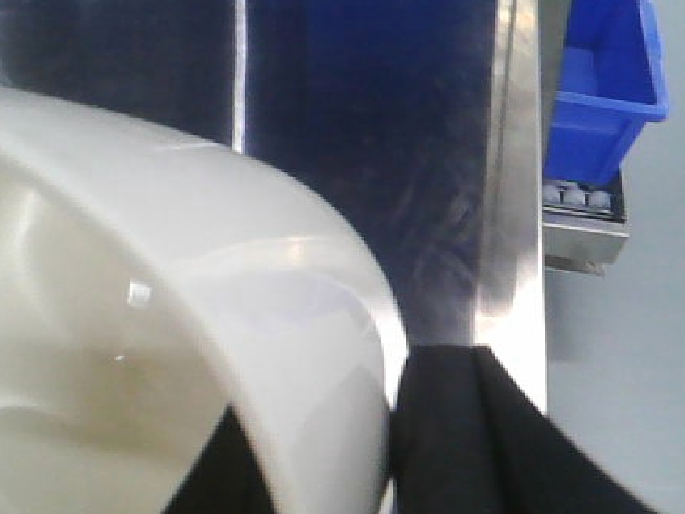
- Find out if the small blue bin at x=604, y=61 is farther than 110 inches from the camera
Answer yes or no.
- no
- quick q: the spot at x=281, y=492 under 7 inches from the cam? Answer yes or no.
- yes
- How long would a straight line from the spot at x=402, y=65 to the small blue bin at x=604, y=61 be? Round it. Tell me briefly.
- Just about 37 inches.
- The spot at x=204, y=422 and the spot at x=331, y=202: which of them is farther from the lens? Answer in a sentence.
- The spot at x=331, y=202 is the more distant one.
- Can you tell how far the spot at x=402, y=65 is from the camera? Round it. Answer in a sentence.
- It's about 18 inches away.
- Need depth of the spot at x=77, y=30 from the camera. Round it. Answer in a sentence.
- The camera is 21 inches from the spot at x=77, y=30.
